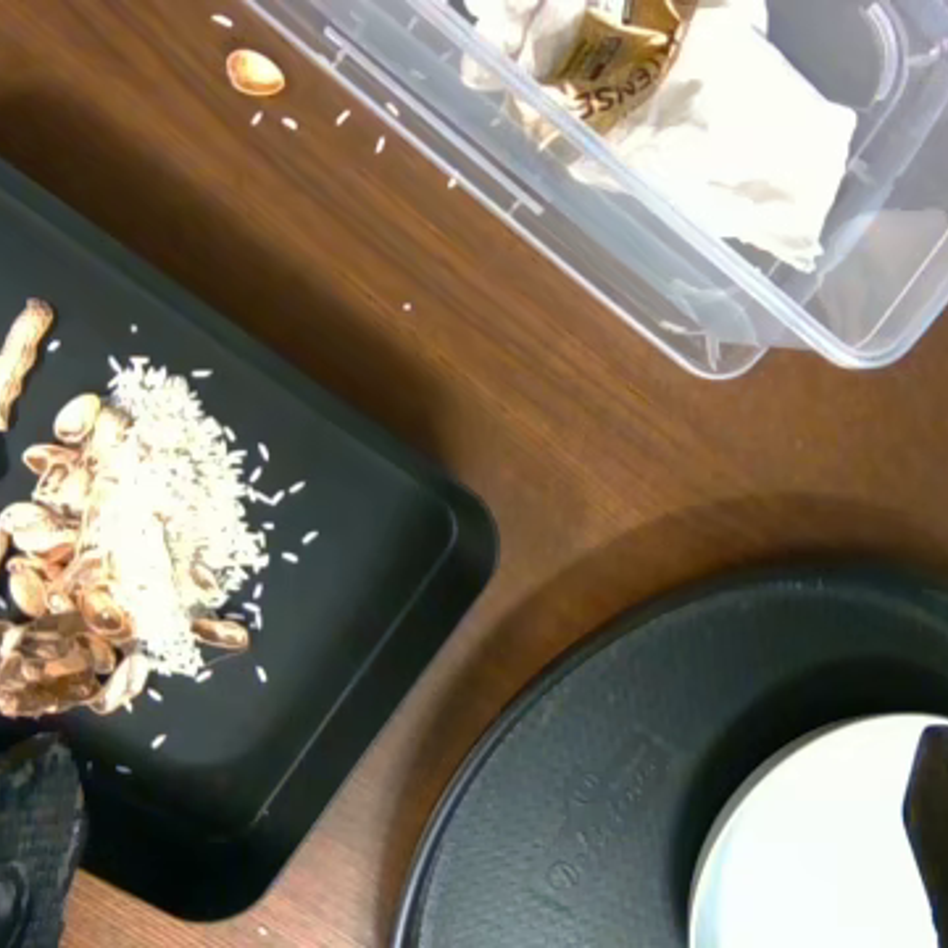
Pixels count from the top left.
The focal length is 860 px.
remaining TCP advance to the black tray near [772, 654]	23.8 cm.
the black tray near [772, 654] horizontal side vs hand	Right.
